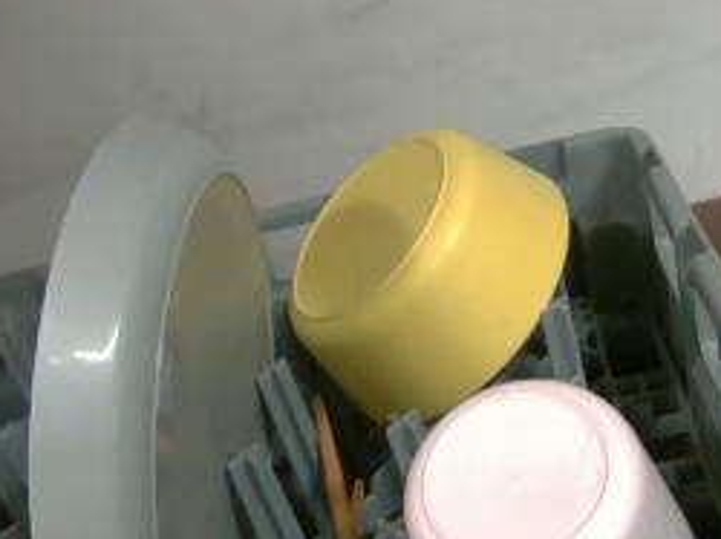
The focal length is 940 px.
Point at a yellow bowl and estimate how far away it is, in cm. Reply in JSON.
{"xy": [439, 237], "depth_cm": 31.7}
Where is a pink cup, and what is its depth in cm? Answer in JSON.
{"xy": [543, 505], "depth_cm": 20.5}
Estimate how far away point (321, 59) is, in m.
0.556
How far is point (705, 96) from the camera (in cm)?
57.8
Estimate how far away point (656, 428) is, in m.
0.394
